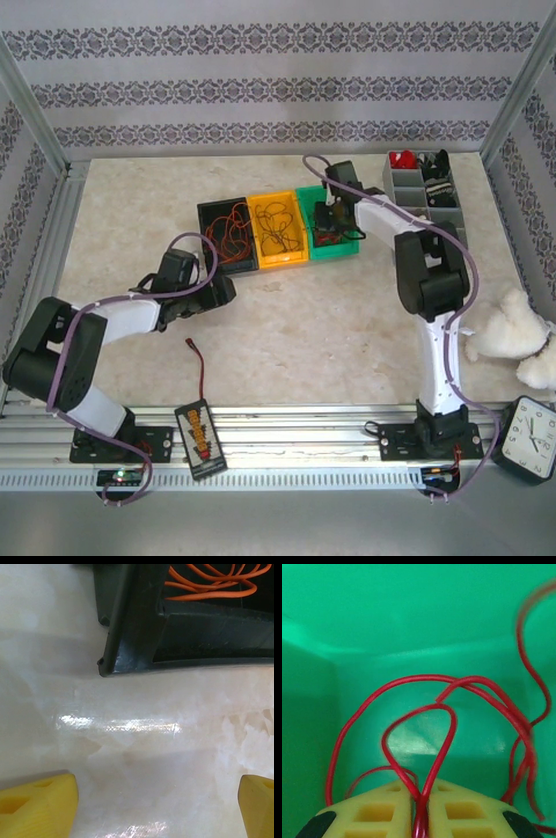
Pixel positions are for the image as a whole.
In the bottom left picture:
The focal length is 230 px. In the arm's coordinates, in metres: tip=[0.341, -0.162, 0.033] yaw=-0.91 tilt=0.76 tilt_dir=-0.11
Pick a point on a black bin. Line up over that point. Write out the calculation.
Black bin: pixel (131, 627)
Where the gripper would land: (136, 774)
Offset right in the image: about -0.025 m
Offset up in the image: about 0.054 m
Image right, in the arm's axes = (cos(yaw), sin(yaw)) = (cos(-0.91), sin(-0.91)) = (0.614, -0.790)
Image up, in the arm's axes = (-sin(yaw), cos(yaw)) = (0.790, 0.614)
Move = offset right * image right + offset up * image up = -0.025 * (0.614, -0.790) + 0.054 * (0.790, 0.614) = (0.027, 0.053) m
New position = tip + move = (0.341, -0.162) + (0.027, 0.053) = (0.368, -0.109) m
Length of the move = sqrt(0.027^2 + 0.053^2) = 0.059 m
Already lined up (within 0.02 m)? 0.059 >= 0.02, so no
